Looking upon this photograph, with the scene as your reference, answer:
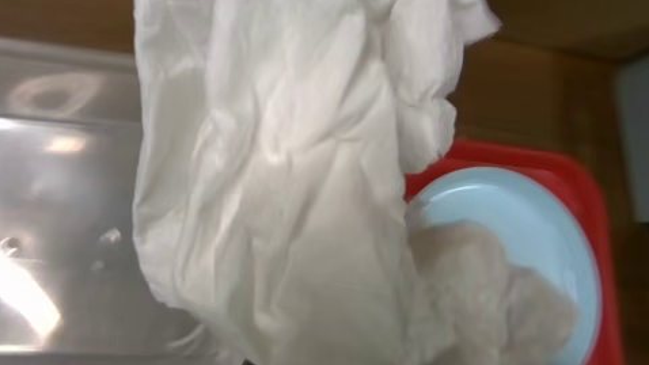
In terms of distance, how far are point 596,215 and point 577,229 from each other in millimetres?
36

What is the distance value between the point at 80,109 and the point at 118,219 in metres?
0.089

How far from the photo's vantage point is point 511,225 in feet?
1.266

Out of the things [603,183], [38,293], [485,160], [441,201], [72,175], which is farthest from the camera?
[603,183]

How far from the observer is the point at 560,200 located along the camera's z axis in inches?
16.18

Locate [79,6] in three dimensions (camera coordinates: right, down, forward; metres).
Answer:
(-0.200, -0.144, 0.347)

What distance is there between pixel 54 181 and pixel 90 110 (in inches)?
2.29

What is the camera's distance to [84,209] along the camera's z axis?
1.011 ft

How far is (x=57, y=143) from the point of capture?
313 millimetres

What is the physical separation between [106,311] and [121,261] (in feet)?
0.115

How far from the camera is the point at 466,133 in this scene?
0.406m

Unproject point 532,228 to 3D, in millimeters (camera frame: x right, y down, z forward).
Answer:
(181, 40, 390)

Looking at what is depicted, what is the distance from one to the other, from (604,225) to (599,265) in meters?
0.036

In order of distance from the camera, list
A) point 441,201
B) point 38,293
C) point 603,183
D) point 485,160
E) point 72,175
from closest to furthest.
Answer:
point 38,293 → point 72,175 → point 441,201 → point 485,160 → point 603,183

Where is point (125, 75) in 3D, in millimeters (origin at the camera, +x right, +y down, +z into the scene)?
(-158, -85, 341)

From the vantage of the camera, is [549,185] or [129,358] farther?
[549,185]

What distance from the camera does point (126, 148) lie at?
1.063ft

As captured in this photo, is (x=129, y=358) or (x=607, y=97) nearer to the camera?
(x=129, y=358)

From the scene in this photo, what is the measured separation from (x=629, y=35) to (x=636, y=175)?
134 millimetres

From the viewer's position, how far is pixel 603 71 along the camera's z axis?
1.525ft

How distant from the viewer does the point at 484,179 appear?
380 mm

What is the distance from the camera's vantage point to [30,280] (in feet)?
0.952

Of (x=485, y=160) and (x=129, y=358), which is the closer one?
(x=129, y=358)
